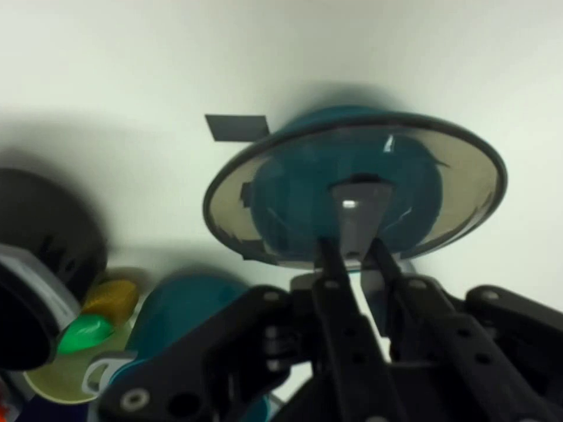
**How far off is the surface at (253,262) from whoever took this picture? No need to be exact.**
It's 33 cm away.

**I'd like to know the distance between the surface at (529,252) and the surface at (368,100). No need to be exact.**
Straight line: 17 cm.

**For the surface at (127,222) and the surface at (368,100), how much farther from the camera is the first? No need to be exact.**
Something like 6 cm.

**Is the surface at (282,54) farther from the camera than the surface at (58,178)?**
No.

**How far into the scene is the surface at (100,119), counting from the camera? No need to be exact.**
Roughly 26 cm.

**Please tell me the depth of the surface at (529,252) as seen from the camera. No need to be exact.**
Roughly 32 cm.

